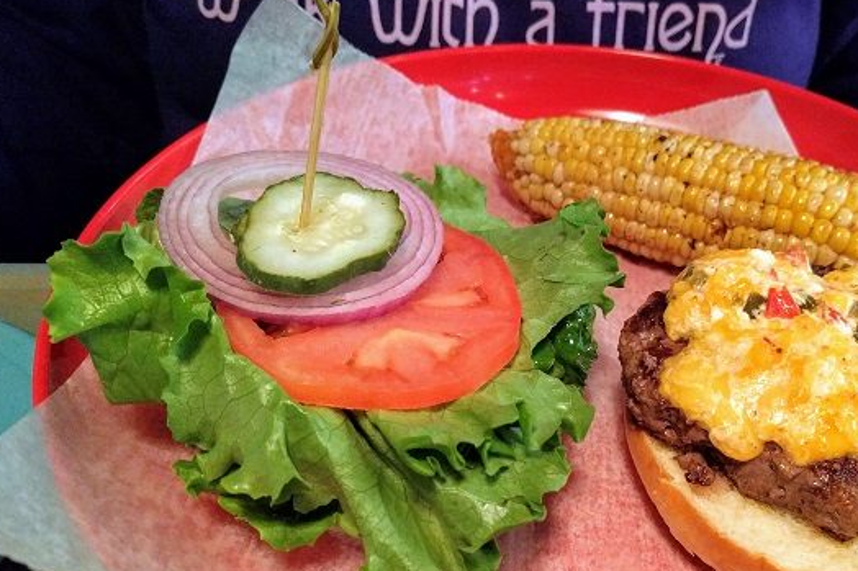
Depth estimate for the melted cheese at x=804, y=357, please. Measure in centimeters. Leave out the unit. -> 36.1
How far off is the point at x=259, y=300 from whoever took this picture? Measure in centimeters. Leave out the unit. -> 36.0
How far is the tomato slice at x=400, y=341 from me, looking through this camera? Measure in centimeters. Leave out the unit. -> 36.0
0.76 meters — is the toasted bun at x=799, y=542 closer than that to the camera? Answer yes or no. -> Yes
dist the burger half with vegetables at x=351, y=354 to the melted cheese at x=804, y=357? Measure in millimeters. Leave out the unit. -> 131
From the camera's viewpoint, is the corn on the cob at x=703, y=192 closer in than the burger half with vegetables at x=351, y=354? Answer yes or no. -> No
